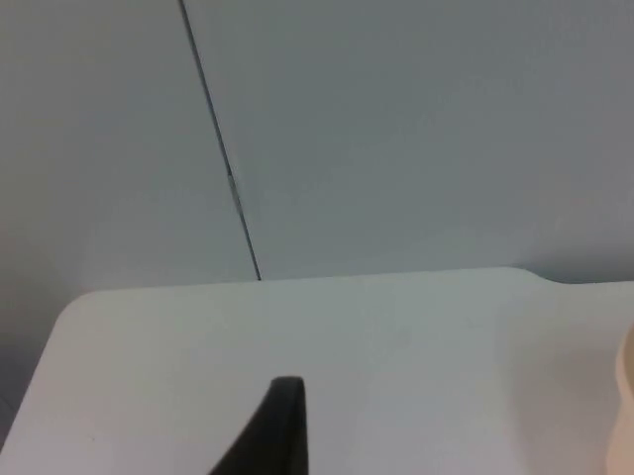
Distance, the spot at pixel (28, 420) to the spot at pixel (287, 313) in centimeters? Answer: 26.0
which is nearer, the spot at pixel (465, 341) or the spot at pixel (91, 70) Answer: spot at pixel (91, 70)
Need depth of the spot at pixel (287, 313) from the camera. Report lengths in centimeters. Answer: 62.8
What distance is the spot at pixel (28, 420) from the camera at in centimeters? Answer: 56.6
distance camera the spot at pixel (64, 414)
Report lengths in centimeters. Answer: 56.7
